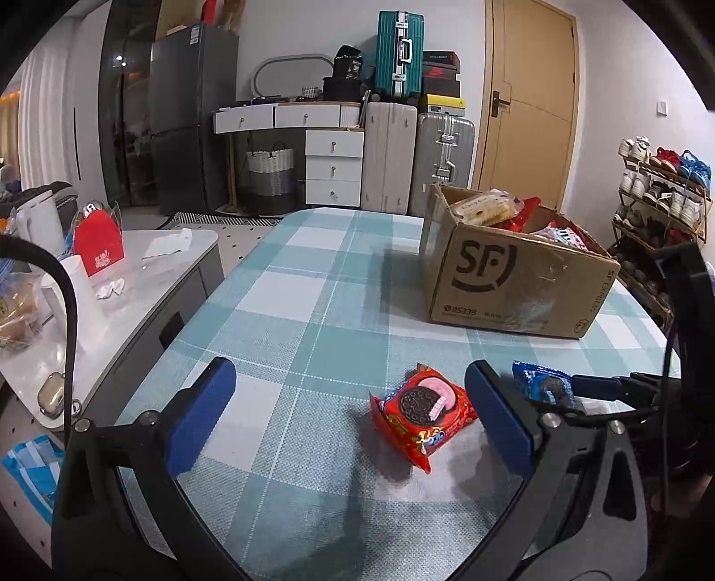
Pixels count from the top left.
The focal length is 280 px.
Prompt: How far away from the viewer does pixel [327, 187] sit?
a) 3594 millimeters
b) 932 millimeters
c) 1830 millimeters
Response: c)

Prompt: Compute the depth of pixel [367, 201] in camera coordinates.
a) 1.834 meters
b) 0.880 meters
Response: a)

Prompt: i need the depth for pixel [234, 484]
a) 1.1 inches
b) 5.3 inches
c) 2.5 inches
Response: b)

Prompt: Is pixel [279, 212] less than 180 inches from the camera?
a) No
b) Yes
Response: b)

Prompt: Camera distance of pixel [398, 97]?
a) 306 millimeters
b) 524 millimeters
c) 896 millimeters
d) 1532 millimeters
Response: d)

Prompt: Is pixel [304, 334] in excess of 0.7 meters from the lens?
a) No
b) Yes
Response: a)

